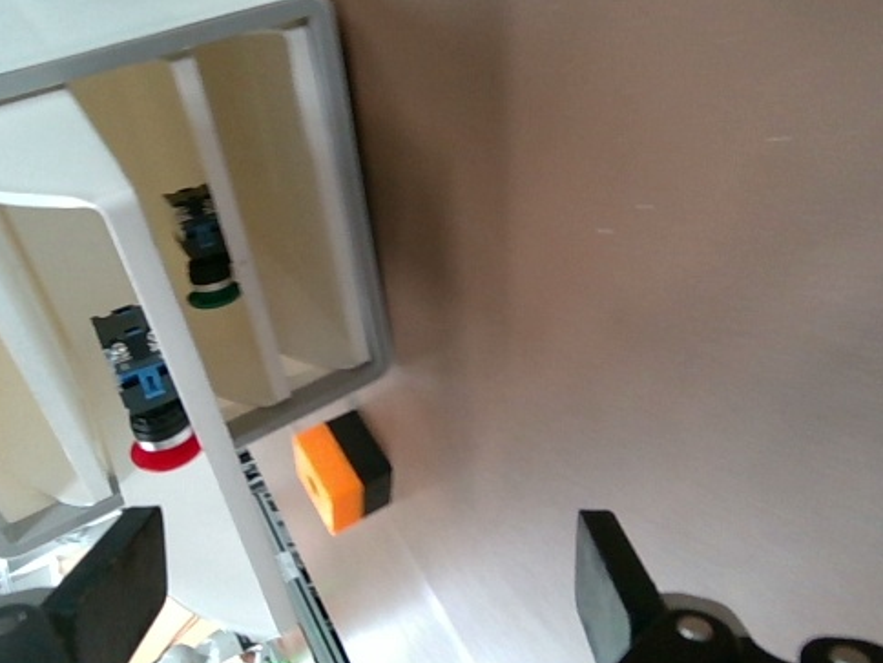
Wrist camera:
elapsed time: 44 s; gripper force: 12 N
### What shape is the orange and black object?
It is a boxy block with flat sides.

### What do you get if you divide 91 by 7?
It's 13

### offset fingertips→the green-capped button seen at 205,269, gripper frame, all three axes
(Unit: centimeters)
12.8 cm to the left; 4.4 cm up; 30.7 cm forward

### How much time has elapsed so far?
44 seconds

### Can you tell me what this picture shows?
A robot gripper is above a brownish metallic surface, near an orange and black block and bins holding a red-capped and a green-capped push button.

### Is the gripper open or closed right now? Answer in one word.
Open

